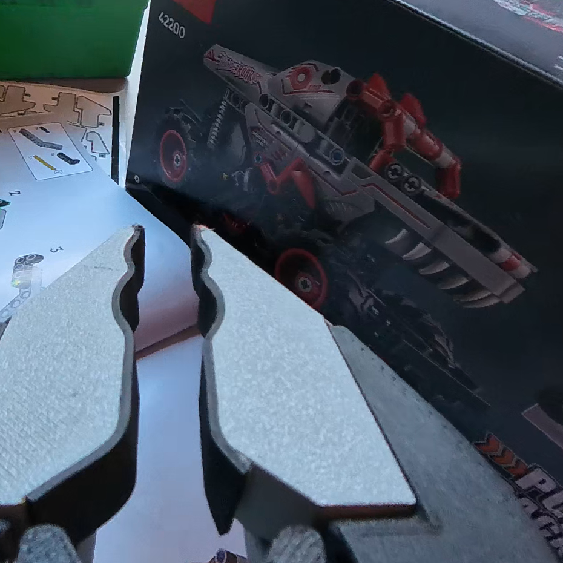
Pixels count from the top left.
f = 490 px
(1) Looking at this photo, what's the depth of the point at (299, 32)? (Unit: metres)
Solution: Maybe 0.164 metres.
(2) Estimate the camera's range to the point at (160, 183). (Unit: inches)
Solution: That's 9.6 inches.
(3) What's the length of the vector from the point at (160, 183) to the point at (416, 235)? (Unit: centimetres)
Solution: 13.2 centimetres
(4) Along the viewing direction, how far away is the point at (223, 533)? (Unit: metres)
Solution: About 0.161 metres from the camera.
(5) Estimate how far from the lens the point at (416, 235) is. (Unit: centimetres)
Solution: About 17.0 centimetres from the camera.
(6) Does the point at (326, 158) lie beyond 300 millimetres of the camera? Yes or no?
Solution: no
